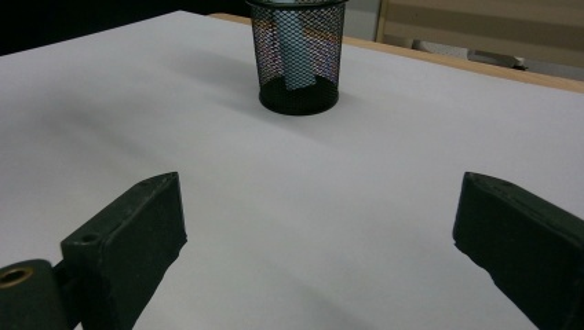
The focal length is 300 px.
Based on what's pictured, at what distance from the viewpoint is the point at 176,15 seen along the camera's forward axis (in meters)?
0.585

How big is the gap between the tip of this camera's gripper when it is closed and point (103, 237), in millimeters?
71

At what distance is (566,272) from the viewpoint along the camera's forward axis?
0.199ft

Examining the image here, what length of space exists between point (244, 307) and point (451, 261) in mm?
115

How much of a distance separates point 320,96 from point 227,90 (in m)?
0.113

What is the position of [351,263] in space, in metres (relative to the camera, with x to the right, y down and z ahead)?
(0.034, 0.055, 0.167)

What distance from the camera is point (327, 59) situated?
0.262 m

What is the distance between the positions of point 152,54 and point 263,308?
15.91 inches

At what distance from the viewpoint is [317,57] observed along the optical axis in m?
0.255

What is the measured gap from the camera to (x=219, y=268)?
16.6 cm

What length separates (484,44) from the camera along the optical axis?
1221mm

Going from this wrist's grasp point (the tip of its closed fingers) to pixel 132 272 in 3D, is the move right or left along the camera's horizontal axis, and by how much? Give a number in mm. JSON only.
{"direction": "left", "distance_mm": 44}

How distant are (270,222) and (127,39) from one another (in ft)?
1.468

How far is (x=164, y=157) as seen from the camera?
0.242 meters

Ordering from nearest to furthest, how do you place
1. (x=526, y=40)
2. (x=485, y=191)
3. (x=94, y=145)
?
1. (x=485, y=191)
2. (x=94, y=145)
3. (x=526, y=40)

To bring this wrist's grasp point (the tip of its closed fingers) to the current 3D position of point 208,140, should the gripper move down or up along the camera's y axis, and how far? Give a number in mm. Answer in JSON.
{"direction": "up", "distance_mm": 27}

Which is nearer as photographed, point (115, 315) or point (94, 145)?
point (115, 315)

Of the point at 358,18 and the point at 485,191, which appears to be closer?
the point at 485,191

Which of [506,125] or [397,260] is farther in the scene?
[506,125]

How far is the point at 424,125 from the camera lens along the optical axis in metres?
0.271

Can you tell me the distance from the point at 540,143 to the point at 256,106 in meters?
0.252

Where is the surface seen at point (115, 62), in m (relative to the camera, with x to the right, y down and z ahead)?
(-0.239, -0.138, 0.403)

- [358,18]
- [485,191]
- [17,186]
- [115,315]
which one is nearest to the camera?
[115,315]

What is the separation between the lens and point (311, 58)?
0.254 meters

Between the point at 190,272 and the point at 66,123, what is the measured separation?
225 millimetres

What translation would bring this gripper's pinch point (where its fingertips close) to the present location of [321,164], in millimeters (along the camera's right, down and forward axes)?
(15, -7, 120)

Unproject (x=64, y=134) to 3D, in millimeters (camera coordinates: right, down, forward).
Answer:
(-208, -28, 272)
